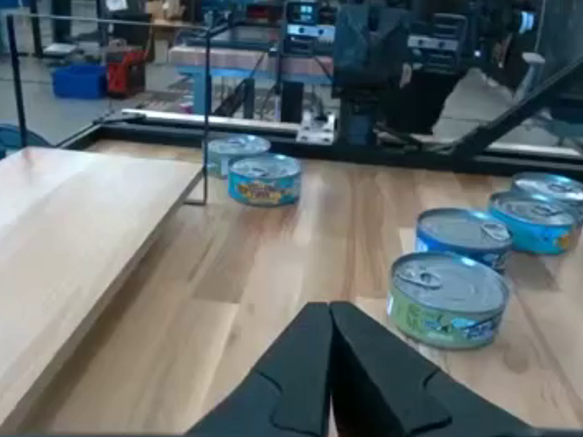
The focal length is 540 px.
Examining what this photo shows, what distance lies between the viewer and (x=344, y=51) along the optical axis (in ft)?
1.803

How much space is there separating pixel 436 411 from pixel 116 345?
0.325 m

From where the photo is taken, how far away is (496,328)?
0.375 metres

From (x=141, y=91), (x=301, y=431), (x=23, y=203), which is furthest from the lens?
(x=141, y=91)

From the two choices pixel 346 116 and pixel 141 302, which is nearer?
pixel 141 302

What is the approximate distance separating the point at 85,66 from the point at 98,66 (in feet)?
0.361

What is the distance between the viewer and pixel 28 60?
5.021 metres

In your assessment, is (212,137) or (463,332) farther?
(212,137)

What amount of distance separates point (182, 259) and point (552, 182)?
440mm

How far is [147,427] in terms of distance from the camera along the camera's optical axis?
289mm

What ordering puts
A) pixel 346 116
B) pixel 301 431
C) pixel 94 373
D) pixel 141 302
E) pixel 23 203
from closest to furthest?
pixel 301 431
pixel 94 373
pixel 141 302
pixel 23 203
pixel 346 116

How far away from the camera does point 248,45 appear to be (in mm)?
1981

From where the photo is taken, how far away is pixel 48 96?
15.219 feet

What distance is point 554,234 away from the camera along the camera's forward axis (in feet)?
1.692

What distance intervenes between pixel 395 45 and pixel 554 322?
29.8cm

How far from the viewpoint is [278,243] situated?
506mm

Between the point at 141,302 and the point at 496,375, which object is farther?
the point at 141,302

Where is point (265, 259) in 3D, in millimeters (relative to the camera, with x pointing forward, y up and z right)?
(473, -37, -24)

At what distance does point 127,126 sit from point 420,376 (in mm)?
769

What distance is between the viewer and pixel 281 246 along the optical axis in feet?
1.637

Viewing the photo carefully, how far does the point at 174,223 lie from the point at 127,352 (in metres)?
0.202

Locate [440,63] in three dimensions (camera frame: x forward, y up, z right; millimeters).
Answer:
(558, 160, 153)

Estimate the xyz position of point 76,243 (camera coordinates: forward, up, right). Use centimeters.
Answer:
(38.8, -1.8, -15.7)
